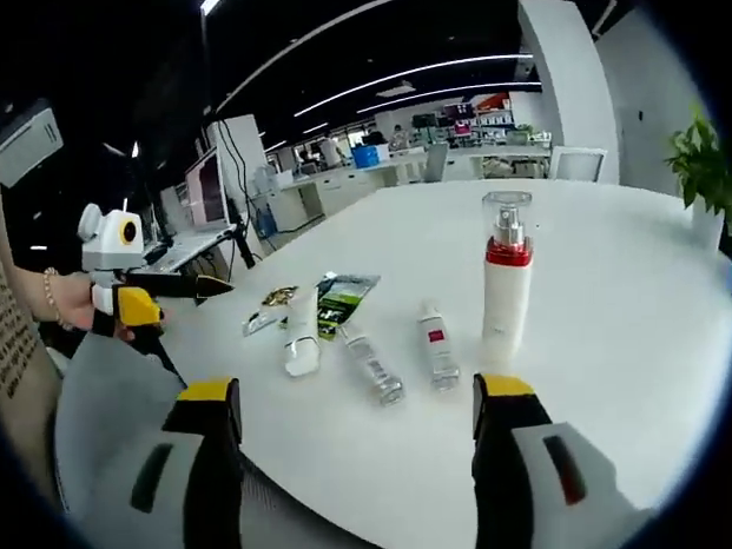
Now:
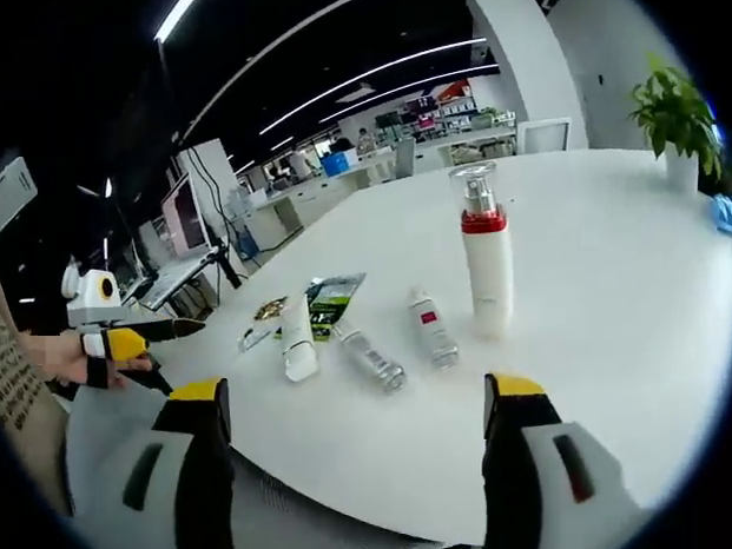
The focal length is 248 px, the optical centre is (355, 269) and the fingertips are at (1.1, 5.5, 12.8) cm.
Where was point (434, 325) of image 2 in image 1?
[440, 345]
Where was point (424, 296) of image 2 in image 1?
[435, 312]
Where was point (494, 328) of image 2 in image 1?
[500, 357]
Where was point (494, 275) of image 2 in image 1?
[509, 307]
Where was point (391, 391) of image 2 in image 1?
[387, 404]
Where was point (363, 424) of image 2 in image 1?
[354, 431]
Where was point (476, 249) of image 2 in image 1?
[496, 278]
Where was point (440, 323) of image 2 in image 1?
[446, 343]
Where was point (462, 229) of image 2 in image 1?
[486, 256]
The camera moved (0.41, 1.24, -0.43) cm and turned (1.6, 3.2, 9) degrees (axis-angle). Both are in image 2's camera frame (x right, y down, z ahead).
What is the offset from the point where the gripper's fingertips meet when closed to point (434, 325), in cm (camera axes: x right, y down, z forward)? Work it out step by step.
Same point in image 1: (440, 345)
Lens distortion: too large to triangulate
Depth by eye ≈ 23.5 cm
Right of the camera ≈ 7.8 cm
Down from the camera ≈ 5.6 cm
Offset = (right, down, depth) - fingertips = (7.8, 5.6, 23.5) - (1.1, 5.5, 12.8) = (6.7, 0.1, 10.7) cm
Would the fingertips close on that exact spot? no
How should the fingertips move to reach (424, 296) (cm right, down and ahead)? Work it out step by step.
Same point in image 1: (435, 312)
Lens distortion: too large to triangulate
Depth by eye ≈ 28.9 cm
Right of the camera ≈ 8.3 cm
Down from the camera ≈ 3.2 cm
Offset = (right, down, depth) - fingertips = (8.3, 3.2, 28.9) - (1.1, 5.5, 12.8) = (7.2, -2.3, 16.1) cm
Would the fingertips close on that exact spot? no
